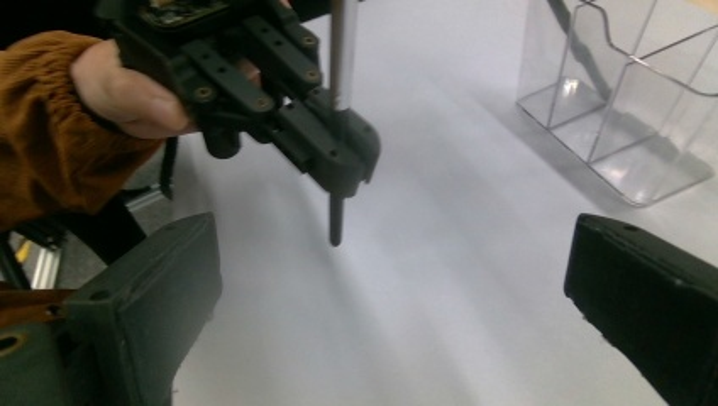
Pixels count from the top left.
> Relative to the camera, is point (205, 308) farther off than point (602, 31)?
A. Yes
B. No
B. No
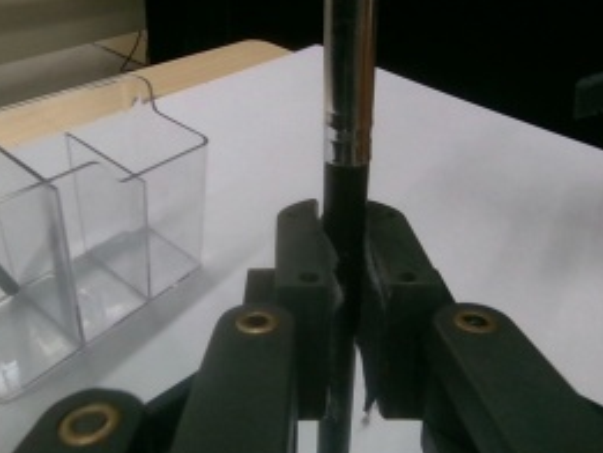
> Relative to the camera, is point (26, 273) farther off than point (368, 364)?
A. No
B. Yes
B. Yes
